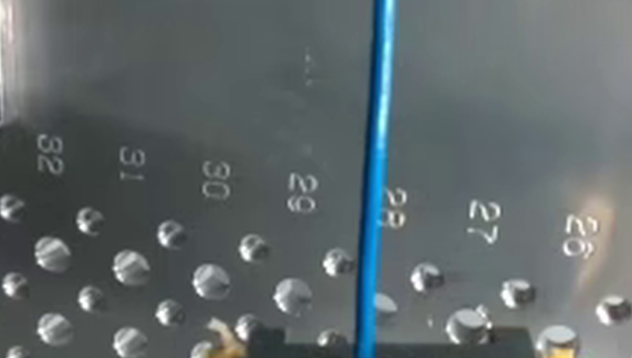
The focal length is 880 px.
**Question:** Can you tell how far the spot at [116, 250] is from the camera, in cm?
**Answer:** 21.0 cm

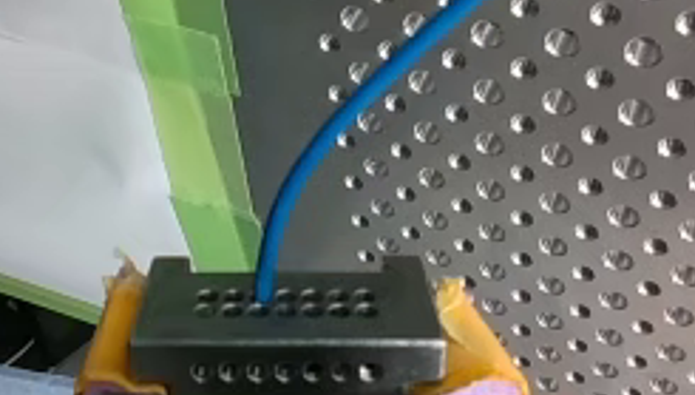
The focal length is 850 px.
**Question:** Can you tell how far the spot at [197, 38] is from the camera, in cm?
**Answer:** 29.0 cm

